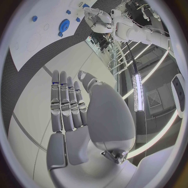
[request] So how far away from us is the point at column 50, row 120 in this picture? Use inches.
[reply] 29.5 in
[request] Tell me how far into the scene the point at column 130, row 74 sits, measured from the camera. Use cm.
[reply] 226.8 cm
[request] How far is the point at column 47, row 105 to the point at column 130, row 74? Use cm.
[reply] 336.2 cm
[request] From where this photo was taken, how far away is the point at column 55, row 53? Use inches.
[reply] 10.3 in
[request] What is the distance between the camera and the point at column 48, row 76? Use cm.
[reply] 77.7 cm
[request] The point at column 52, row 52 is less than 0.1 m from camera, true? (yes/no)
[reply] No
